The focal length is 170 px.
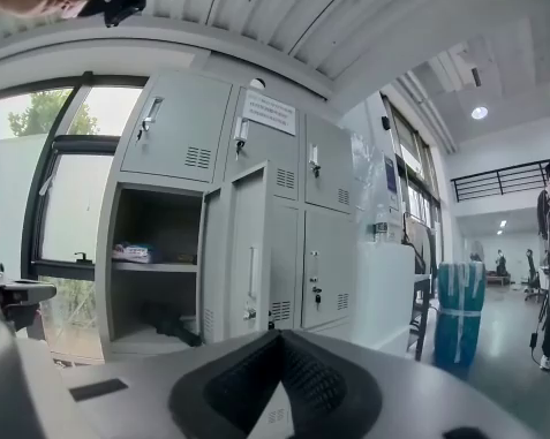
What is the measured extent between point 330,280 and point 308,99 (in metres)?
1.579

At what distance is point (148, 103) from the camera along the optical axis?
43.9 centimetres

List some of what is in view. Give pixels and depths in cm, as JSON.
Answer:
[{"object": "umbrella", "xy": [172, 327], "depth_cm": 40.6}]

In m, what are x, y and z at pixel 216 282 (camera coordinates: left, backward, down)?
(0.133, -0.363, 0.139)

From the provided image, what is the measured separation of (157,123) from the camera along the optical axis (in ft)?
1.463

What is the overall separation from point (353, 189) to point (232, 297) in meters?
0.704

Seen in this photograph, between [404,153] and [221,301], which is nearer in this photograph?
[221,301]

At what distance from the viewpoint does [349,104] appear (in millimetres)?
1476

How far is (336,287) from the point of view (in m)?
0.623

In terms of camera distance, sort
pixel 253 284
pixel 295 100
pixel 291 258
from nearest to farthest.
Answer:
1. pixel 253 284
2. pixel 291 258
3. pixel 295 100

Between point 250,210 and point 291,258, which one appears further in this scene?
point 291,258

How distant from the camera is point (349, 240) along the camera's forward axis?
0.703m

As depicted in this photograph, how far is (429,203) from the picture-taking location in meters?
3.329

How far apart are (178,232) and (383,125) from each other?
2.770 metres

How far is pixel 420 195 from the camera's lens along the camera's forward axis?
3.092 metres

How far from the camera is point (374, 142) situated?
72.97 inches

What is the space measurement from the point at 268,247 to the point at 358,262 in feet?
1.989

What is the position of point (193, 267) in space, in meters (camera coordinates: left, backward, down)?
(0.243, -0.478, 0.138)
